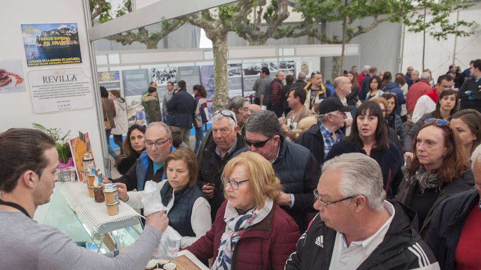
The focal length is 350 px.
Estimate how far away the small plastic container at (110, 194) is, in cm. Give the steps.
Edges: (112, 185), (112, 204)
Physical size ~ 11.5 cm
Size in the image = 204 - 185 = 19 px
Depth = focal length * physical size / size in the image = 350 * 11.5 / 19 = 211.8 cm
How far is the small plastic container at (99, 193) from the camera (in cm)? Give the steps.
Edges: (98, 184), (99, 202)
Physical size ~ 12.8 cm
Size in the image = sqrt((99 - 98)**2 + (202 - 184)**2) = 18 px
Depth = focal length * physical size / size in the image = 350 * 12.8 / 18 = 248.9 cm
